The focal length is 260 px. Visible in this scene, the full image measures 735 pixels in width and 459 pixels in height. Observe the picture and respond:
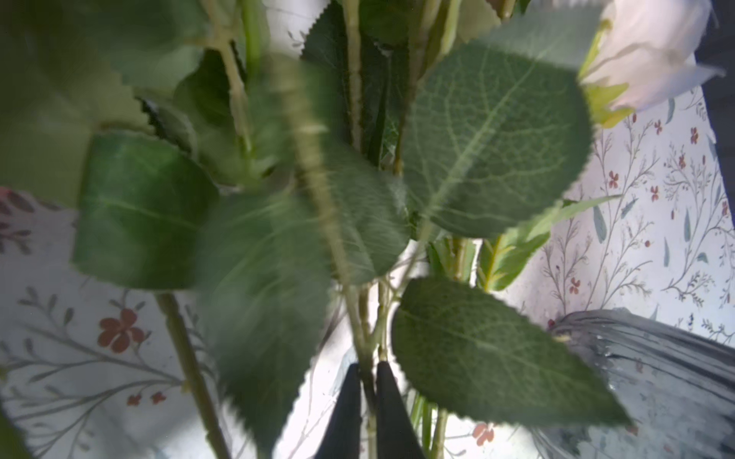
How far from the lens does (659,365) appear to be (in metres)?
0.134

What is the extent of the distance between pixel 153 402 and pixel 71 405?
0.072 feet

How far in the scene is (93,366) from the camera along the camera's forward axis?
8.5 cm

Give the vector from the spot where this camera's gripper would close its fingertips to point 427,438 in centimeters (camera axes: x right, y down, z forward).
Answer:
(2.9, 4.3, 2.9)

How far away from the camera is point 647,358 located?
0.453 feet

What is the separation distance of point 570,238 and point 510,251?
0.354 feet

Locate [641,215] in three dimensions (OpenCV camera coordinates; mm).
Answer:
(227, -11, 214)

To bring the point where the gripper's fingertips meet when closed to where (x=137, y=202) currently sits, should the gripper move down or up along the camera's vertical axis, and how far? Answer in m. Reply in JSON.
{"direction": "up", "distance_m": 0.057}

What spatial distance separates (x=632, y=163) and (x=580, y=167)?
23.3 centimetres

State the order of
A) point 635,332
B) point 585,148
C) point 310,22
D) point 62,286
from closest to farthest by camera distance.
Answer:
point 585,148
point 62,286
point 310,22
point 635,332

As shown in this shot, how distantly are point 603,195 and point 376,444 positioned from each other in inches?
9.04

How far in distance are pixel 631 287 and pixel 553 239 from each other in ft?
0.342

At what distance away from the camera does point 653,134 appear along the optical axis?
22.2 cm

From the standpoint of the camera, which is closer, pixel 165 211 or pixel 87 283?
pixel 165 211

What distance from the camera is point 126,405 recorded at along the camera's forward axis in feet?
0.291

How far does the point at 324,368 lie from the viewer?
4.52 inches

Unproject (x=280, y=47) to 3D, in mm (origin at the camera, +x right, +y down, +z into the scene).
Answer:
(-36, -71, 107)

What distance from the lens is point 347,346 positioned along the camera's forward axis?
0.119 m

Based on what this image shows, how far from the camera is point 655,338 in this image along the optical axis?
5.47 inches

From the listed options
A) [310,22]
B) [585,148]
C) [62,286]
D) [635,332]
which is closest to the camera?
[585,148]

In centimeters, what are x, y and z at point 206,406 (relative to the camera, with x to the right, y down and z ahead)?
(-4.9, 5.1, 7.8)

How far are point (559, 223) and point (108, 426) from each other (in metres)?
0.245

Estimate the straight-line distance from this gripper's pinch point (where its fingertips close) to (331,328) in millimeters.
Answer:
28

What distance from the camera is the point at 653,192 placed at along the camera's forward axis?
222mm

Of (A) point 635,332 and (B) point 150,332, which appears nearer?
(B) point 150,332

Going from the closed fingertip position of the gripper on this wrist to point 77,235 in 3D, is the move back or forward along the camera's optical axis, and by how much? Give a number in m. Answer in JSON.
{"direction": "back", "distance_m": 0.041}

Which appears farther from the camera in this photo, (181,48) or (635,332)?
(635,332)
